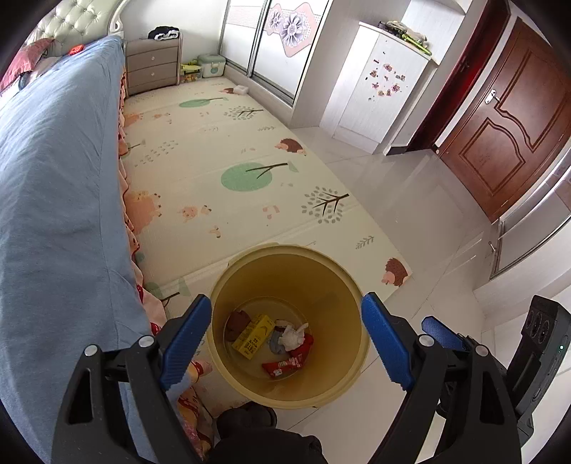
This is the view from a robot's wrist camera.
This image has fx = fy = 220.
The surface at (447, 334) to the surface at (334, 193), how far? Reply in plain English.
Around 31.9 inches, point to point.
Is the surface at (334, 193) farther from the camera than the surface at (213, 213), or is it the other way around? Reply in plain English.
The surface at (334, 193), I'd say.
The surface at (142, 79) to the surface at (412, 235), how far? Reply in plain English.
77.7 inches or so.
What distance separates the surface at (402, 352) from the surface at (254, 171)? Reply in plain English.
Straight line: 34.8 inches.
Which of the surface at (142, 79) and the surface at (402, 352) is the camera farther from? Reply in plain English.
The surface at (142, 79), I'd say.
